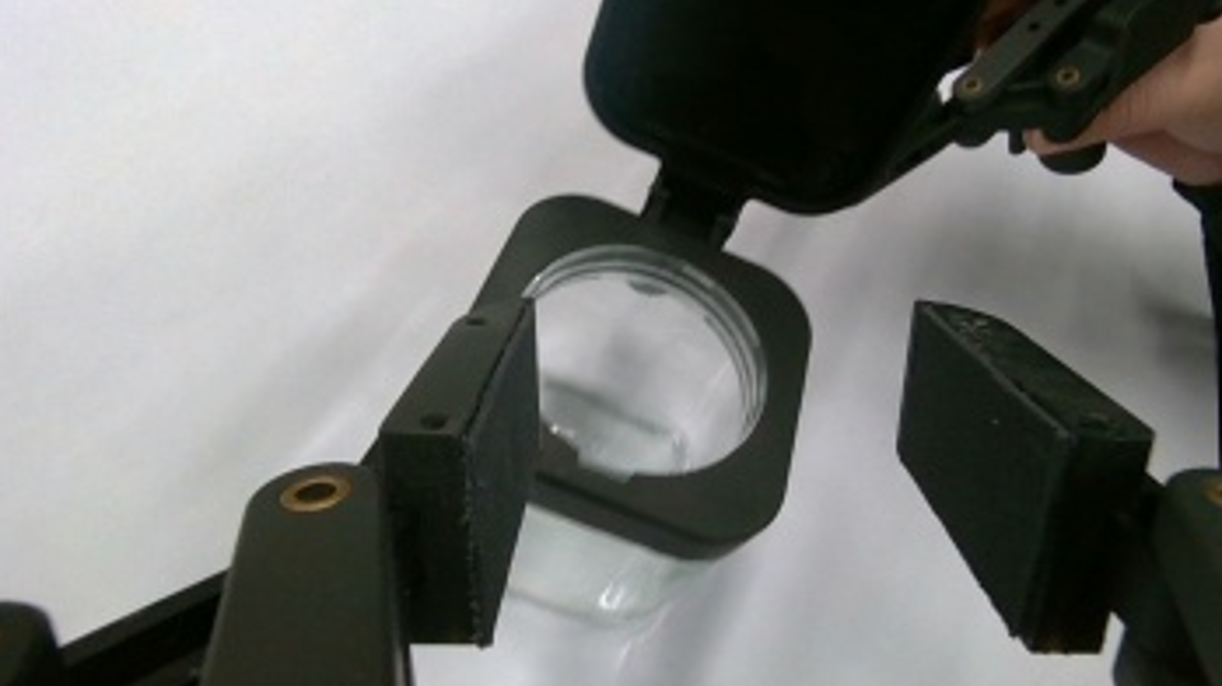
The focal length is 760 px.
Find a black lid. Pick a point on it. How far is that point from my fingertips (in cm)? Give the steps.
Where the fingertips would meet: pixel (715, 360), depth ≈ 11.2 cm
Black lid: pixel (786, 33), depth ≈ 16.0 cm
Ahead = object depth - fingertip depth = 16.0 - 11.2 = 4.8 cm
Right of the fingertips ≈ 1.9 cm
Down from the fingertips ≈ -6.8 cm
Total distance = sqrt(ahead^2 + right^2 + down^2) = sqrt(4.8^2 + 1.9^2 + (-6.8)^2) = 8.5 cm
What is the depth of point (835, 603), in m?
0.232
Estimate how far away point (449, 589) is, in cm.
7.6
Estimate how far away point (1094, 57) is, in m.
0.197
